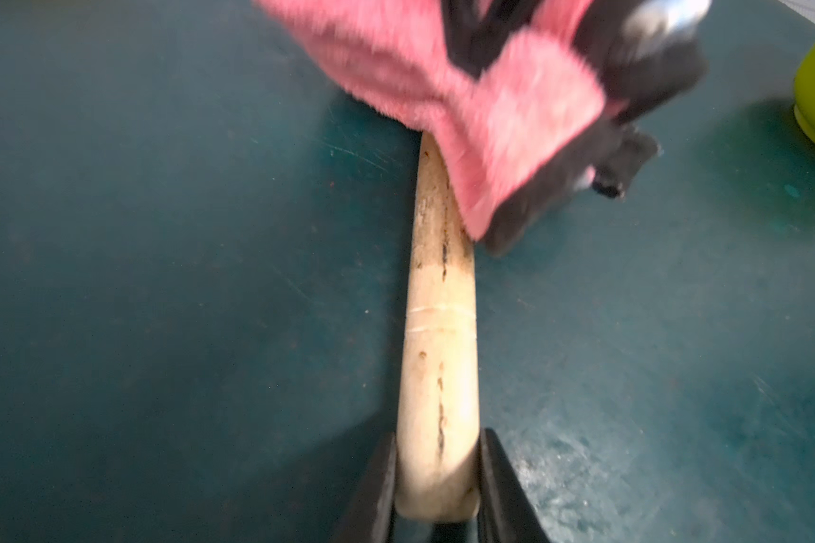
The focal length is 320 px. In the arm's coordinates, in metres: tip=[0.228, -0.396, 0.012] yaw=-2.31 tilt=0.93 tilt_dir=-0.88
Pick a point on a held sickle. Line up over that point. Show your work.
Held sickle: pixel (441, 344)
Spot straight below the gripper: (436, 456)
Gap right in the image ≈ -0.002 m
Gap up in the image ≈ 0.027 m
Image right, in the arm's axes = (cos(yaw), sin(yaw)) = (cos(-2.31), sin(-2.31)) = (-0.674, -0.739)
Image up, in the arm's axes = (-sin(yaw), cos(yaw)) = (0.739, -0.674)
Move = gap right × image right + gap up × image up = -0.002 × (-0.674, -0.739) + 0.027 × (0.739, -0.674) = (0.021, -0.017) m
New position = tip + move = (0.228, -0.396) + (0.021, -0.017) = (0.249, -0.413) m
Distance to move = √(0.021² + (-0.017)²) = 0.027 m
Lined up to begin with (within 0.02 m)? 0.027 ≥ 0.02, so no
